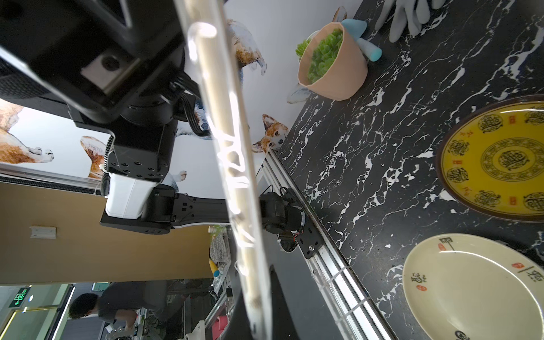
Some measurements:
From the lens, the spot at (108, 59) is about 0.070 meters away.
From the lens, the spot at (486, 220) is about 0.258 meters away.
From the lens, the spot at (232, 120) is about 0.056 meters away.
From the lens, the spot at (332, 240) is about 0.463 meters away.
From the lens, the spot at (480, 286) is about 0.247 meters away.
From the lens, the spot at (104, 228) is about 0.823 meters away.
